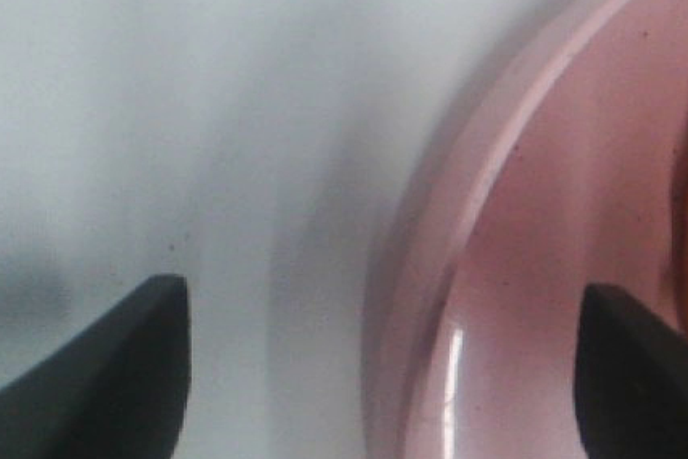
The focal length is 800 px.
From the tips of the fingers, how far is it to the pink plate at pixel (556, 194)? 5.4 cm
